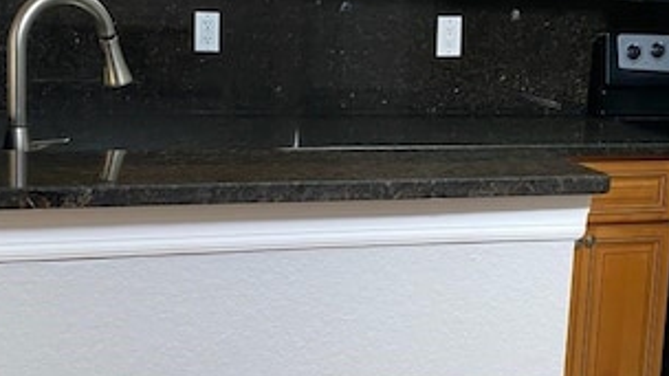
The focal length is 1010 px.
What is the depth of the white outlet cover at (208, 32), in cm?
291.4
